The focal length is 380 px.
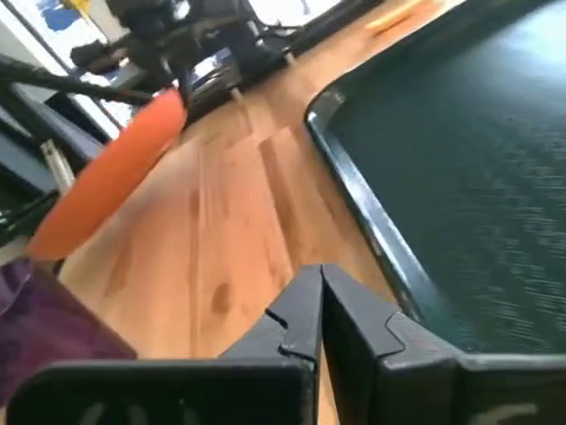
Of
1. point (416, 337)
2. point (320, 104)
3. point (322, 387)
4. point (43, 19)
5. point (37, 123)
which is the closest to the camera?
point (416, 337)

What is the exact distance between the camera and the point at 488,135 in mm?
289

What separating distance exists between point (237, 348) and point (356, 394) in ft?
0.082

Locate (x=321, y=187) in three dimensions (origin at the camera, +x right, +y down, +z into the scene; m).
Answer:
(0.035, -0.023, 0.352)

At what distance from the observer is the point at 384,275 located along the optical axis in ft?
0.759

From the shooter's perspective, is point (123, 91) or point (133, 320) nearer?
point (133, 320)

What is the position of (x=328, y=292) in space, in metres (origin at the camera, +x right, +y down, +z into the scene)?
(0.010, 0.018, 0.085)

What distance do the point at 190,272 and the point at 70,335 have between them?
0.120 m

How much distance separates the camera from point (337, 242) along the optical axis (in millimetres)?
291

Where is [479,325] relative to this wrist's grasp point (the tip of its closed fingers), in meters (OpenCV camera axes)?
(0.092, 0.040, 0.089)

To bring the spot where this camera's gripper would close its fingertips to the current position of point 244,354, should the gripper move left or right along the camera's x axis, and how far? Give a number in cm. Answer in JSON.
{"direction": "left", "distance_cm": 1.7}

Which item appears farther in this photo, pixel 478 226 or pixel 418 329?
pixel 478 226

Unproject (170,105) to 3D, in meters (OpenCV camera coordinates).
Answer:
(-0.122, -0.116, 0.414)

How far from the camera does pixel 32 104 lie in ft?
2.018

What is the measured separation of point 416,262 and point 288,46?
0.505 m

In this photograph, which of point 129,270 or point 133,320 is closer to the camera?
point 133,320

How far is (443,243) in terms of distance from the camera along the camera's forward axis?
0.243 meters

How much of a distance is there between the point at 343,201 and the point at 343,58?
0.994 ft

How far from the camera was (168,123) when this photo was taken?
1.356 feet

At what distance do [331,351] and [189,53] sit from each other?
1.323 ft

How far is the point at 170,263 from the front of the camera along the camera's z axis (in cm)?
39.0

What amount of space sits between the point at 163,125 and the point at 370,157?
0.222m

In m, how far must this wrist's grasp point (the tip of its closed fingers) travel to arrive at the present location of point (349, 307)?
0.033

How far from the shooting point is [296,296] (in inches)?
3.17

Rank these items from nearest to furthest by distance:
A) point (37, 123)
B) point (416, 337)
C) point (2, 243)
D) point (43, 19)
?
point (416, 337)
point (37, 123)
point (2, 243)
point (43, 19)

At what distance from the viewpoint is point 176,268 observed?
37.8 centimetres

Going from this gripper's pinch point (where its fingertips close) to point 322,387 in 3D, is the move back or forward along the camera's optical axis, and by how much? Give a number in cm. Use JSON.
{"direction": "forward", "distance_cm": 10.8}
